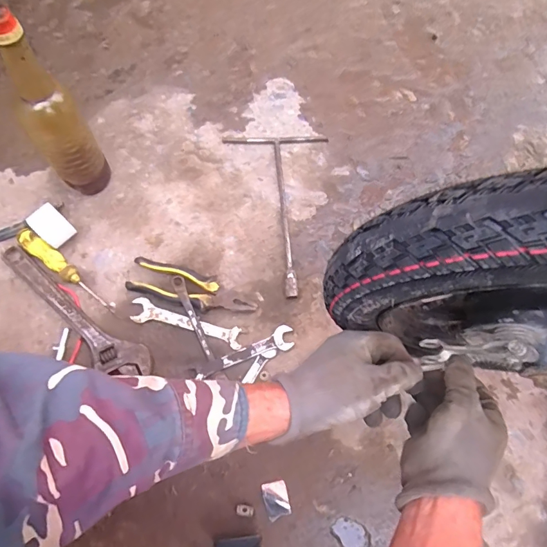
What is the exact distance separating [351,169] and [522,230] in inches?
20.20

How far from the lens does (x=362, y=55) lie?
2.512 feet

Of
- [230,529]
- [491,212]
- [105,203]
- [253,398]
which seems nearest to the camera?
[491,212]

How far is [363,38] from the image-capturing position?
781 millimetres

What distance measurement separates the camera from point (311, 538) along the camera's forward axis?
0.547 metres

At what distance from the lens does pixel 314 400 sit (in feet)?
1.169

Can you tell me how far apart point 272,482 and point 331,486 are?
79 millimetres

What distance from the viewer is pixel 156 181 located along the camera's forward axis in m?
0.688

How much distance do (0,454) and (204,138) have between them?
579 mm

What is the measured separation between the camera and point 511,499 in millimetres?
561

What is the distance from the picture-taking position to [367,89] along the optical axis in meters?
0.754

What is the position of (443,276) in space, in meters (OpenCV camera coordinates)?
(0.105, 0.002, 0.262)

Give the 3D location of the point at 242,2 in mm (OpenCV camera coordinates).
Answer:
(-57, -505, 791)

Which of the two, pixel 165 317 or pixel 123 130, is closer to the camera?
pixel 165 317

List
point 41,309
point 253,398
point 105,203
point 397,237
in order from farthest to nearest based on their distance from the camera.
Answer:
point 105,203, point 41,309, point 253,398, point 397,237

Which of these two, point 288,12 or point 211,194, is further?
point 288,12

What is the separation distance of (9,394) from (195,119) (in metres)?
0.567

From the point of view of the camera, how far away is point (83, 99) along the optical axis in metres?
0.745

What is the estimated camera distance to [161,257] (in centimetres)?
66.0

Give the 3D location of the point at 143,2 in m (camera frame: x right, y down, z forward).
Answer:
(-0.244, -0.507, 0.795)

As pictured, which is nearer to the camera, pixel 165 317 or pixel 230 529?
pixel 230 529

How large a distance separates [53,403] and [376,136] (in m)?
0.646

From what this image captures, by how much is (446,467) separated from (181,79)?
71.3cm
